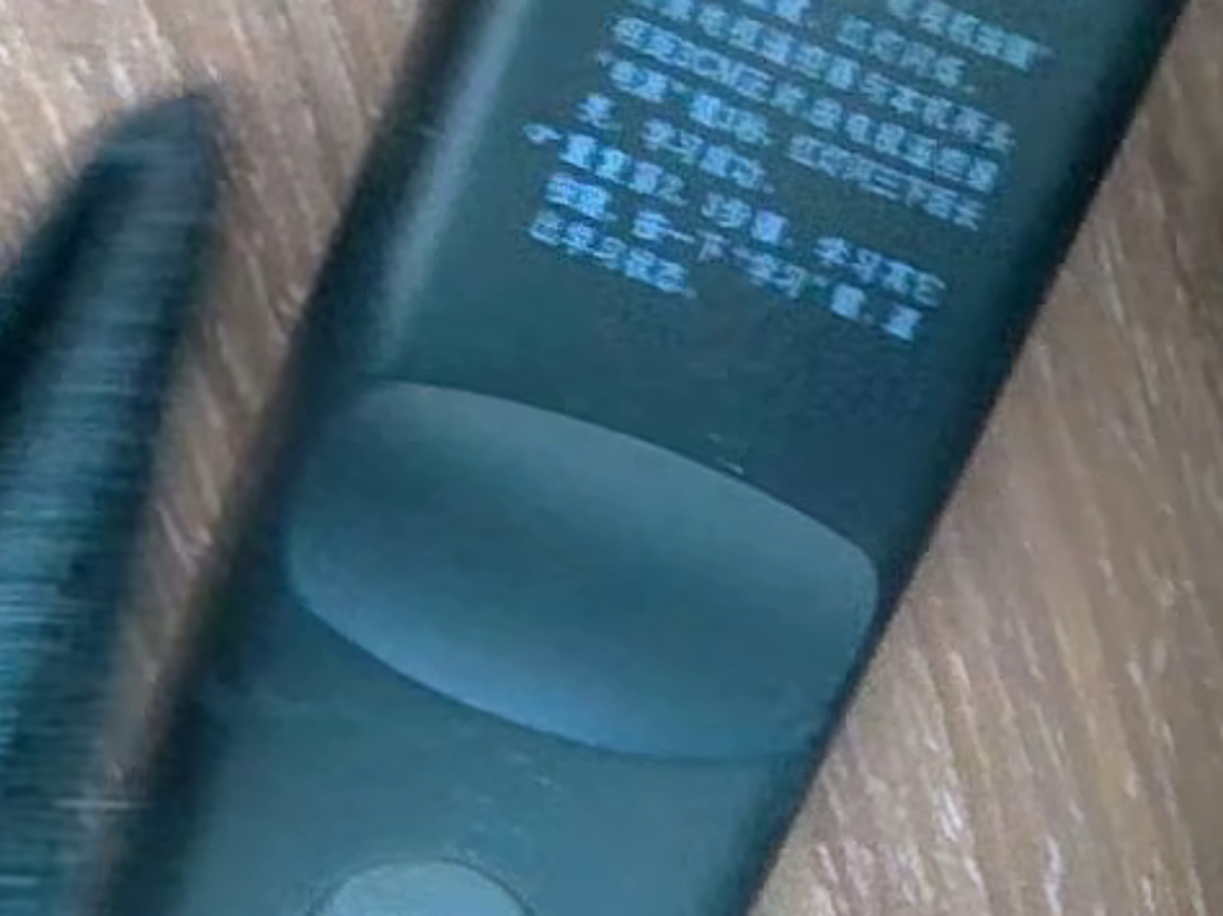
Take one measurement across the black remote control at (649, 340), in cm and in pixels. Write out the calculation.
Physical size ~ 4.7 cm
Edges: (351, 203), (954, 481)
Size in pixels = sqrt((954 - 351)**2 + (481 - 203)**2) = 664 px
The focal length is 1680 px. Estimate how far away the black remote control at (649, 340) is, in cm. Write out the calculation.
Depth = focal length * physical size / size in pixels = 1680 * 4.7 / 664 = 11.9 cm
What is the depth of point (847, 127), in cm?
11.5
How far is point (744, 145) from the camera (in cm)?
11.4
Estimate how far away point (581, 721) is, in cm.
12.0
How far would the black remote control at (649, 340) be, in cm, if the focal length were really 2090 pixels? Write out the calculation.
Depth = focal length * physical size / size in pixels = 2090 * 4.7 / 664 = 14.8 cm
